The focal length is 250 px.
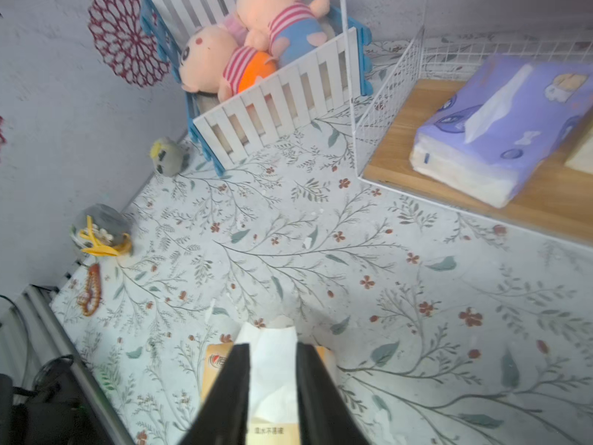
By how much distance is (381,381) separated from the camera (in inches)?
9.57

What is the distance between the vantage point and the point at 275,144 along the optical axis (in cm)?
45.1

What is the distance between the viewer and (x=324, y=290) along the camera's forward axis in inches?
11.73

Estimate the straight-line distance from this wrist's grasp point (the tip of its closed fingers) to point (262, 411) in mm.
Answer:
125

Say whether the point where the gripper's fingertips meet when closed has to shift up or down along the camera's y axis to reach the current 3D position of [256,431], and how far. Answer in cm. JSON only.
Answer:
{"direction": "down", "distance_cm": 10.2}

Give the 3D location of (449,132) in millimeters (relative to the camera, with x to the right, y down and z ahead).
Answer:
(161, -90, 282)

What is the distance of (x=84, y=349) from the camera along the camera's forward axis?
1.132 ft

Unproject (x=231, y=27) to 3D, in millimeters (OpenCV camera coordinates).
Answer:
(-115, -316, 417)

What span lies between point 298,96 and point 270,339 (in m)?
0.353

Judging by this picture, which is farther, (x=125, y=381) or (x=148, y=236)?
(x=148, y=236)

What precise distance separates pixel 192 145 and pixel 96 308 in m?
0.342

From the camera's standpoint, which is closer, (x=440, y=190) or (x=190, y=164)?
(x=440, y=190)

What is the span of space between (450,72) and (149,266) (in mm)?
566

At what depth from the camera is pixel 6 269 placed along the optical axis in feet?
1.365

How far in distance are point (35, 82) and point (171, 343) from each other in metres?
0.477

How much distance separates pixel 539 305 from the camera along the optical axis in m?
0.244

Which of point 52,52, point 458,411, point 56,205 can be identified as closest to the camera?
point 458,411

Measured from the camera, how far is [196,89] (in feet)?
1.347

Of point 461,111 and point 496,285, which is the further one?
point 461,111

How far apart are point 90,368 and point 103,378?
0.034m

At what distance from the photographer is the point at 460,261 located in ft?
0.912

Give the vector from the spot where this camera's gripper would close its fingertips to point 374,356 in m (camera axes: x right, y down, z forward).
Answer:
(0.084, 0.073, 0.159)

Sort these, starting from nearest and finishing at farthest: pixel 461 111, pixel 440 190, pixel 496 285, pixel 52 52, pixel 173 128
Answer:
pixel 496 285 → pixel 461 111 → pixel 440 190 → pixel 52 52 → pixel 173 128

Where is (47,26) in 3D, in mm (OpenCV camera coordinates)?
(-426, -311, 376)

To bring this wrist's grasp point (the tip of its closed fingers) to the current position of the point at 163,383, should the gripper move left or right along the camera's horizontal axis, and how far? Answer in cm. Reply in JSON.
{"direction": "left", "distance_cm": 15.5}

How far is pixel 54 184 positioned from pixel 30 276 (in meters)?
0.182

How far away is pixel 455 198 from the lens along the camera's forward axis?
12.30 inches
